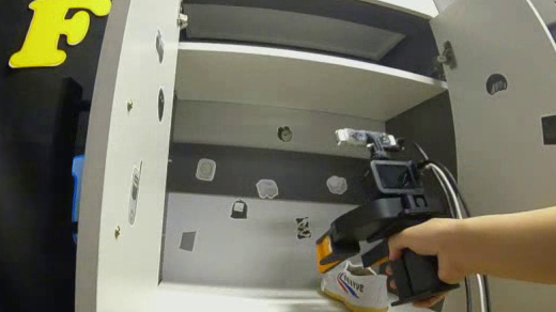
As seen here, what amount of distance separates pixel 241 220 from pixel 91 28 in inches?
29.48

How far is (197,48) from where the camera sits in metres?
0.493

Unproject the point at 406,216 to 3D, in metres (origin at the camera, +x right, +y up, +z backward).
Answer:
(0.142, -0.066, -0.348)

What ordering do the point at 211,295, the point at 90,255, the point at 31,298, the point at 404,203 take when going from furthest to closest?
the point at 31,298, the point at 211,295, the point at 404,203, the point at 90,255

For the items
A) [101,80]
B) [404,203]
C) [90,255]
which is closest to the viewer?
[90,255]

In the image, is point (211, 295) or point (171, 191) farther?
point (171, 191)

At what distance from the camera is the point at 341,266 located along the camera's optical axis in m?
0.598

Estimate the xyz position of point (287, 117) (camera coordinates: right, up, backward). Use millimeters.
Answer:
(23, 100, -777)

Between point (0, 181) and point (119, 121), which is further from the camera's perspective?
point (0, 181)

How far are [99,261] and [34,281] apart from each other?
0.742 metres

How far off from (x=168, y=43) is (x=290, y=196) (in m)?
0.476

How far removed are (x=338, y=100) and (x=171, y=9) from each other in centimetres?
42.9

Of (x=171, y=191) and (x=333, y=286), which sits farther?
(x=171, y=191)

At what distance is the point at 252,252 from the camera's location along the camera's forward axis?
701 mm

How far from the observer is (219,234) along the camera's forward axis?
0.692m

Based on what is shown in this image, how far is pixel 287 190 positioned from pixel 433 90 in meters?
0.394

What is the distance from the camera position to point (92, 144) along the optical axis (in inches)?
6.91

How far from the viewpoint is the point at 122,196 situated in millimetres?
214

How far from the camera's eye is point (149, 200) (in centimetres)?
30.1

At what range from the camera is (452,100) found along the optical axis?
548mm

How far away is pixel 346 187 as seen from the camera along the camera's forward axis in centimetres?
77.8

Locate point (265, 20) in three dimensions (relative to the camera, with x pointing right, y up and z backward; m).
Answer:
(-0.006, 0.322, -0.675)

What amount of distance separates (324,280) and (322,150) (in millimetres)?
321
